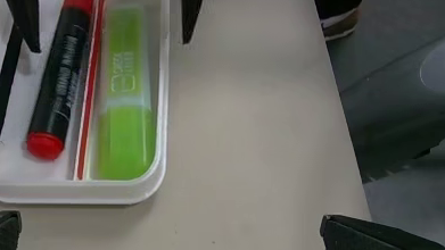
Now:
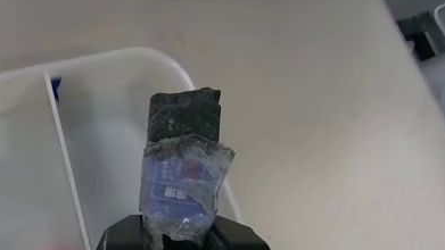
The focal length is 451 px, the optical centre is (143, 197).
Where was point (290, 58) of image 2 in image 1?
out of view
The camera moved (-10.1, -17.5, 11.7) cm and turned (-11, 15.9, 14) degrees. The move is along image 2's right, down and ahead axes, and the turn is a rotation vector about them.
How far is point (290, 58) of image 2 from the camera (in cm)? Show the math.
In image 1: out of view, so can't triangulate
Estimated depth ≈ 13.4 cm
